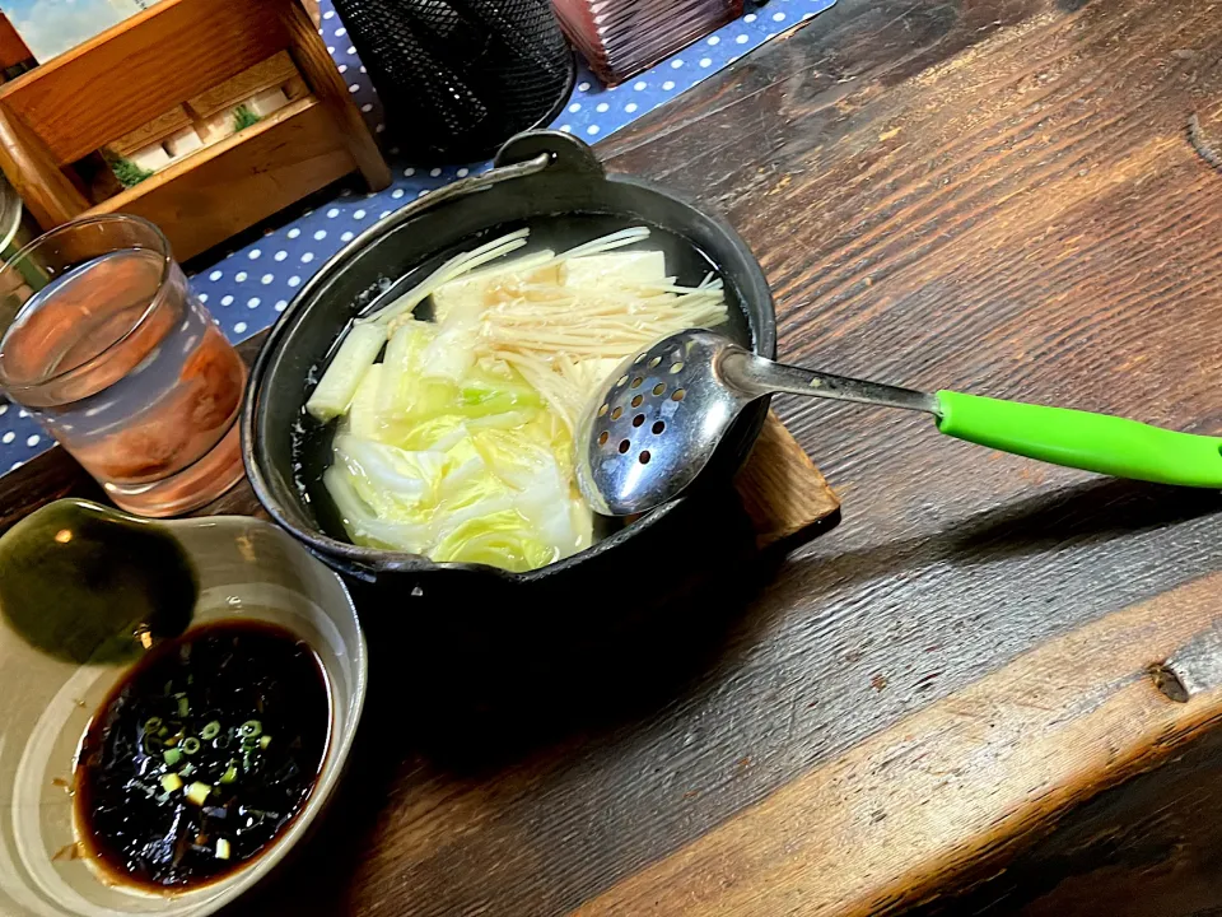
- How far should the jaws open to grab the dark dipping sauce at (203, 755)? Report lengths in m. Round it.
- around 0.10 meters
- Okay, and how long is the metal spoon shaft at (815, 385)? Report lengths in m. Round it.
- around 0.07 meters
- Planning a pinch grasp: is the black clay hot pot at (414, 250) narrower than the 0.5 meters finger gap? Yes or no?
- yes
